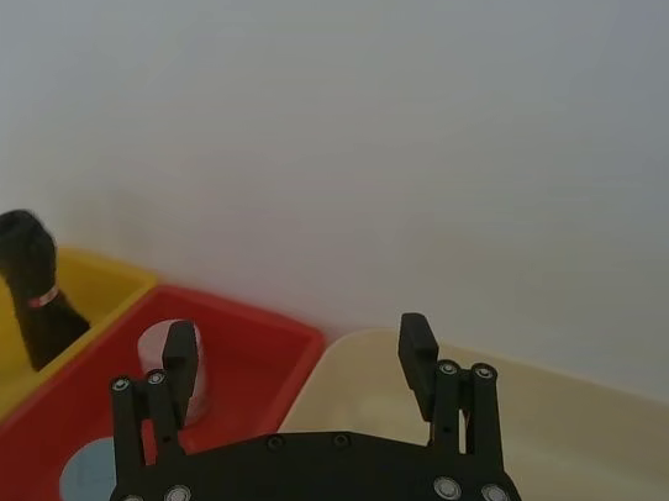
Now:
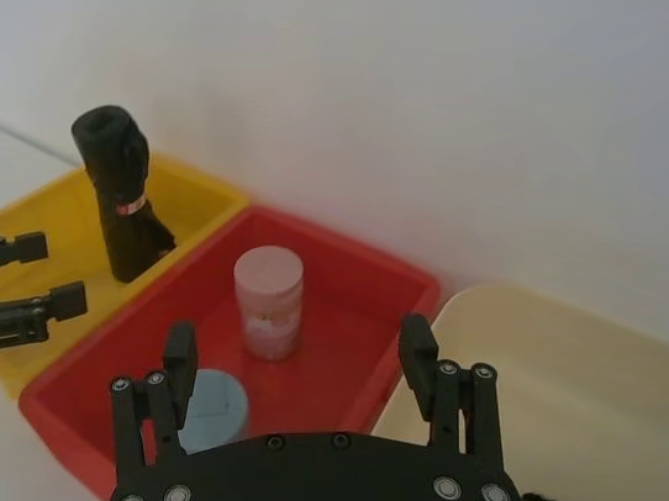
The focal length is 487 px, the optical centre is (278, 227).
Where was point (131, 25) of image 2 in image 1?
[37, 137]
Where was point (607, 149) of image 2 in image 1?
[420, 208]
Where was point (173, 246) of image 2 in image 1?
[86, 329]
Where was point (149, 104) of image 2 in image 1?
[60, 203]
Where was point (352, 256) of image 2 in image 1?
[247, 319]
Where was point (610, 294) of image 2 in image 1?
[454, 324]
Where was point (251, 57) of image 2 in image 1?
[141, 157]
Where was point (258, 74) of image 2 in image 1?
[149, 171]
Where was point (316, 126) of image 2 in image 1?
[203, 210]
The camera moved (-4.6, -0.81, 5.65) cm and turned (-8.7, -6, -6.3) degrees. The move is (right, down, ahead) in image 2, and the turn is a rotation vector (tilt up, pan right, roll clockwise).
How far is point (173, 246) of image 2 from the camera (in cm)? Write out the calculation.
In image 1: (86, 329)
Lens distortion: small
With the camera's turn undone = (86, 329) rotated by (8.7, 6, 6.3) degrees = (140, 234)
Parallax in x = 140 − 173 = -33 px
Pixels from centre = 140 − 278 = -138 px
Depth = (focal length × move right − pixels from centre × move ahead) / parallax = (487 × (-4.6) − (-138) × 5.65) / (-33) = (-2240.2 − (-779.7)) / (-33) = -1460.5 / (-33) = 44.3 cm
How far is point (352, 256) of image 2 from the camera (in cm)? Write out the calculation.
In image 1: (247, 319)
Lens distortion: small
With the camera's turn undone = (247, 319) rotated by (8.7, 6, 6.3) degrees = (292, 243)
Parallax in x = 292 − 352 = -60 px
Pixels from centre = 292 − 278 = 14 px
Depth = (focal length × move right − pixels from centre × move ahead) / parallax = (487 × (-4.6) − 14 × 5.65) / (-60) = (-2240.2 − 79.1) / (-60) = -2319.3 / (-60) = 38.7 cm
